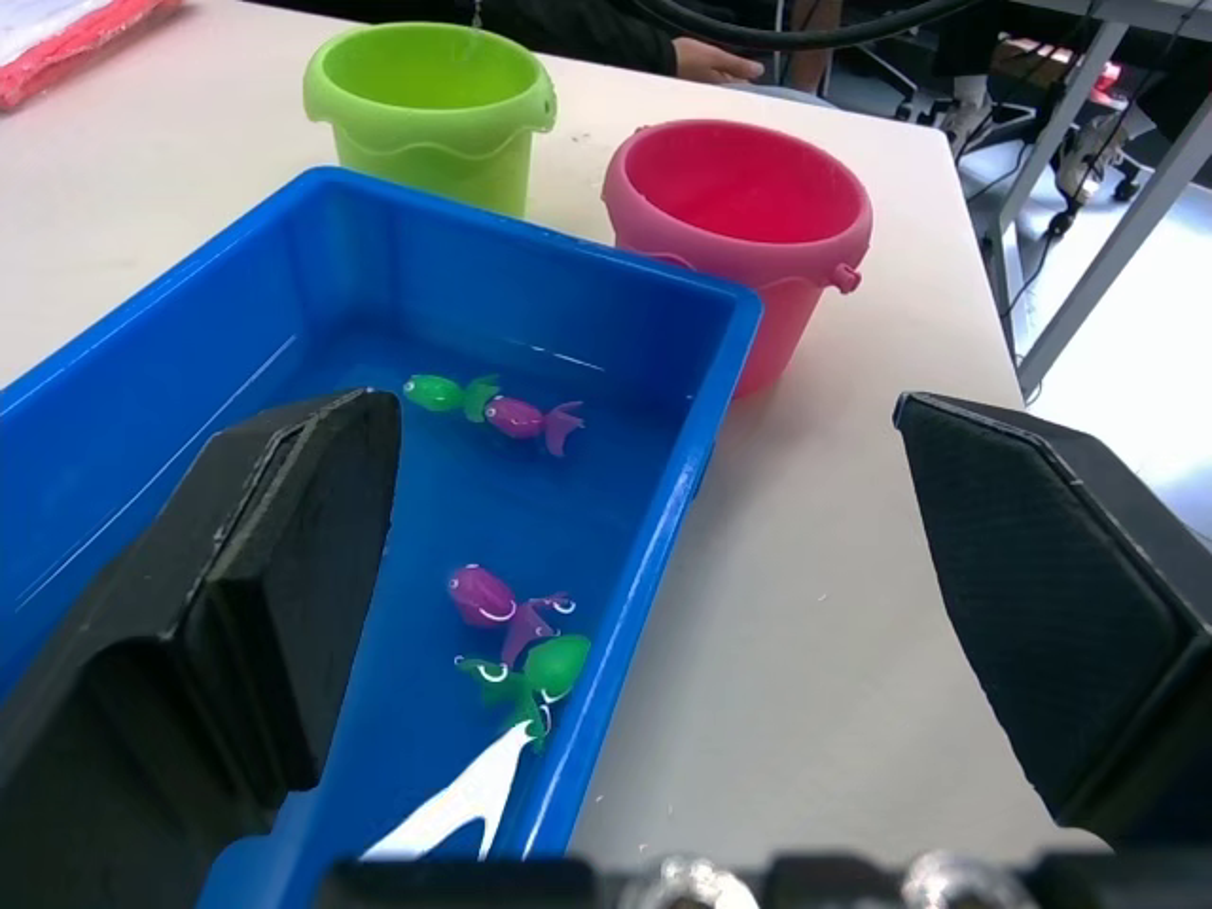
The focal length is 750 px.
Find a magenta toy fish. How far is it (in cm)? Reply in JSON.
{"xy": [485, 605], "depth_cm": 24.8}
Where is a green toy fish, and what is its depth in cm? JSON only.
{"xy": [550, 673], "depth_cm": 23.4}
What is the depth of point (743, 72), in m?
0.927
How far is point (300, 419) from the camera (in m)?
0.074
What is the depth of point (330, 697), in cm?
7.2
